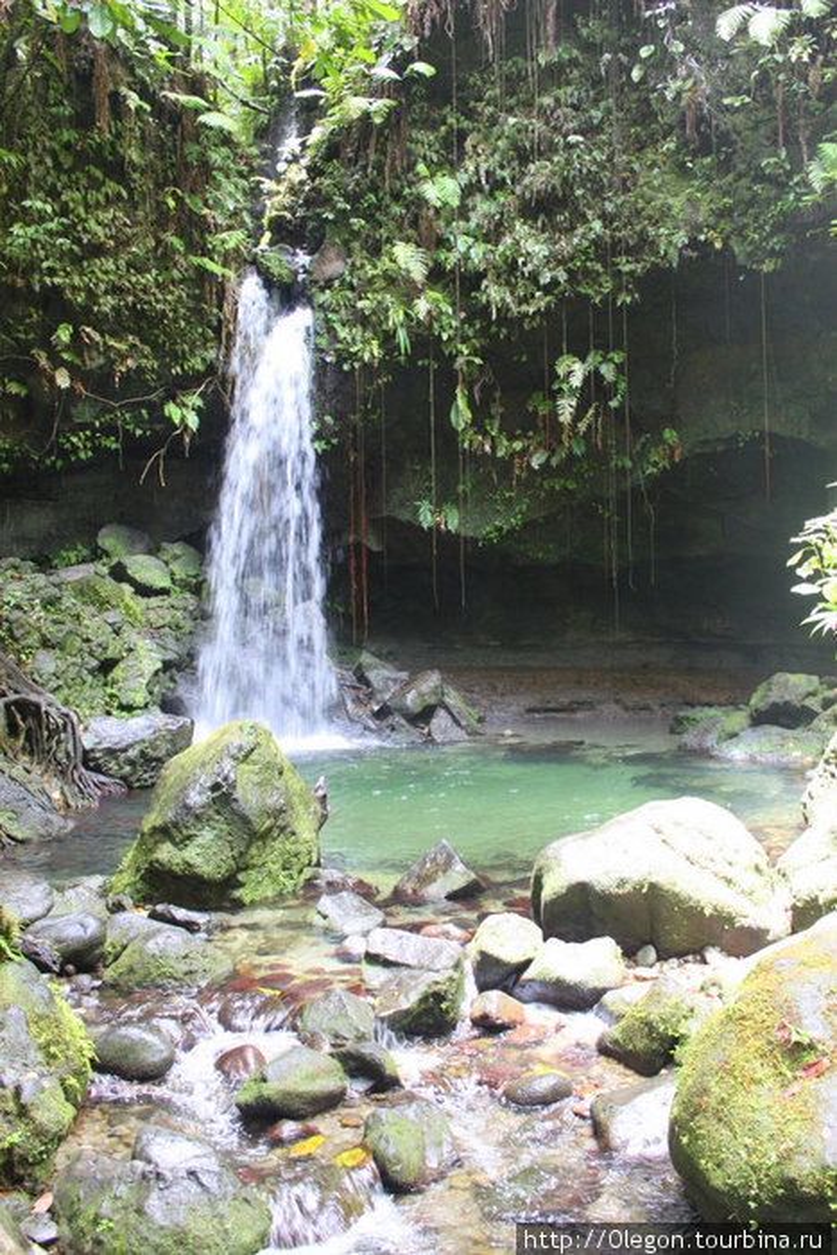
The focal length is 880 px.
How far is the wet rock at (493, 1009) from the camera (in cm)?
405.1
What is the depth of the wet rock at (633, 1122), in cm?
309.8
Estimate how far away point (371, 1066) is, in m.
3.541
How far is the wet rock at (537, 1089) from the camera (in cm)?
343.0
